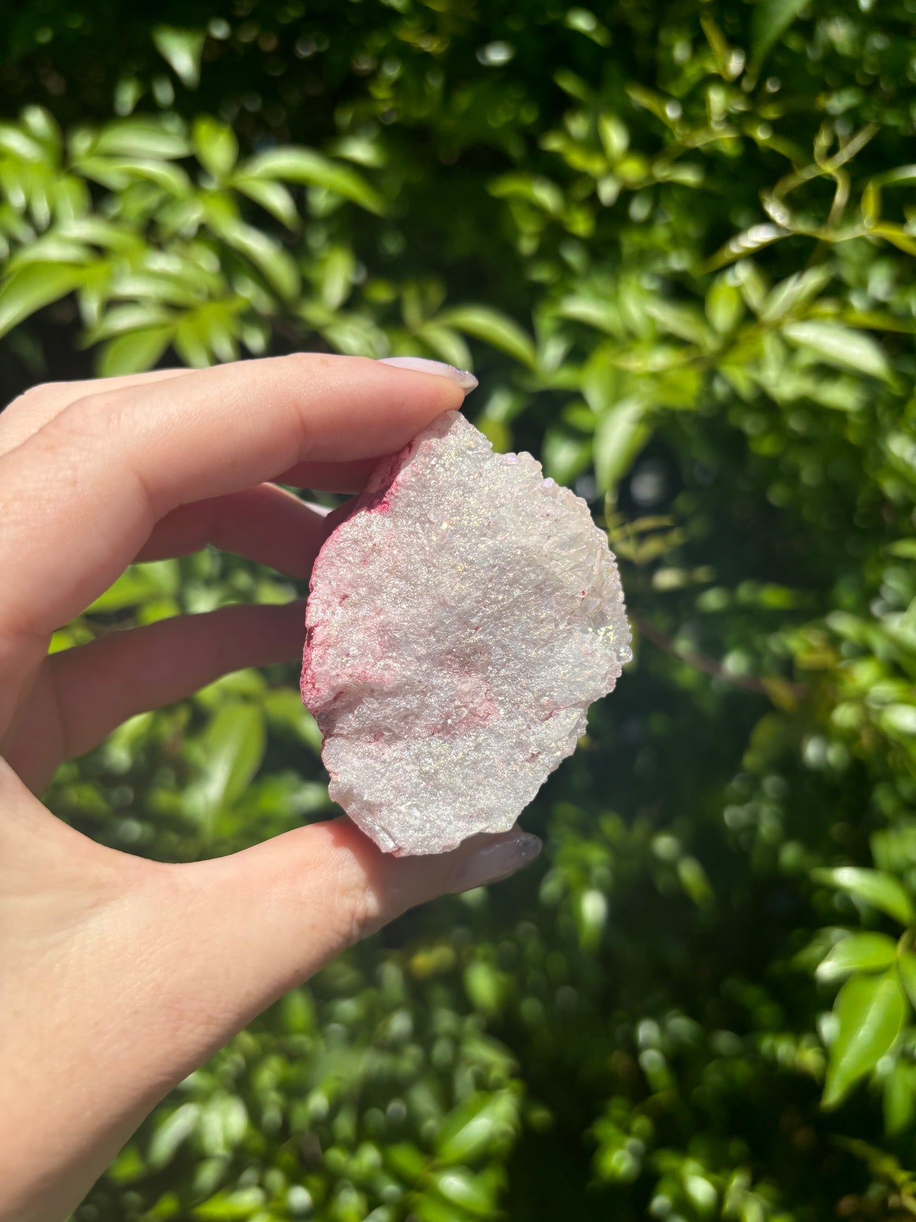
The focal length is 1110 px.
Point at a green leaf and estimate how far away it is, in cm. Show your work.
Pixel: (314, 175)
Opposite edges: (253, 156), (383, 200)
Apparent size = sqrt((383 - 253)**2 + (200 - 156)**2) = 137 px
True size ~ 4.6 cm
Depth = focal length * true size / apparent size = 1110 * 4.6 / 137 = 37.3 cm
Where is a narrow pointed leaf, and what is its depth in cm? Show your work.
Pixel: (863, 1030)
Opposite edges: (830, 1107), (888, 971)
Apparent size = sqrt((888 - 830)**2 + (1107 - 971)**2) = 148 px
True size ~ 4.4 cm
Depth = focal length * true size / apparent size = 1110 * 4.4 / 148 = 33.0 cm
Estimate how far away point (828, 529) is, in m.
0.442
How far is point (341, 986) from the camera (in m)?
0.468
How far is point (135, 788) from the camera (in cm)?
47.4
